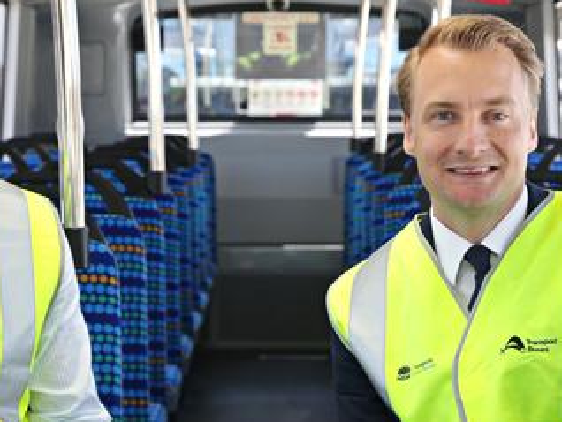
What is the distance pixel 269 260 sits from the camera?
31.1 feet

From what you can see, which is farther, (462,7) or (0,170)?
(462,7)

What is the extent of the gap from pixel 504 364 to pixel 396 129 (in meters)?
8.76

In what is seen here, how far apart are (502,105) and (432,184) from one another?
18 centimetres

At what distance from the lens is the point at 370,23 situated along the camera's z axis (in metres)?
11.1

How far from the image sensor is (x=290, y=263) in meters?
9.49

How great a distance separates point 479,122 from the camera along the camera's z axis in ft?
7.44

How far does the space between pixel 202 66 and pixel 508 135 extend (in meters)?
8.93

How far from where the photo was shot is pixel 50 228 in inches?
97.2

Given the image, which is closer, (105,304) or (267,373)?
(105,304)

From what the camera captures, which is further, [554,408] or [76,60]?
[76,60]

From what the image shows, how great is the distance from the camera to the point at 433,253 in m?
2.22

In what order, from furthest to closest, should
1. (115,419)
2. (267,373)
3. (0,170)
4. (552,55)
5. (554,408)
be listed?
(552,55) > (267,373) > (0,170) > (115,419) > (554,408)

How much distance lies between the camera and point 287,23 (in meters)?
11.0

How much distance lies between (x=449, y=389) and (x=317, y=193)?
8.65 metres

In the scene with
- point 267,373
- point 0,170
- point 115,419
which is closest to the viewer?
point 115,419

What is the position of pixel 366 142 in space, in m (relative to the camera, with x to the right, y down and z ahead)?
(0.62, -0.50, 9.59)

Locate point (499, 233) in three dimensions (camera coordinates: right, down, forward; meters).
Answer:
(0.36, 0.04, 2.18)

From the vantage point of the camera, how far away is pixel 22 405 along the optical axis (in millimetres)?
2373

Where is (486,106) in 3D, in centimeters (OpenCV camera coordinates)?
(36, -18, 228)

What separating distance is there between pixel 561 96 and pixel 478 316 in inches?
340

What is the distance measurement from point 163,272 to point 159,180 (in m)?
0.88

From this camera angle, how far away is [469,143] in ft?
7.28
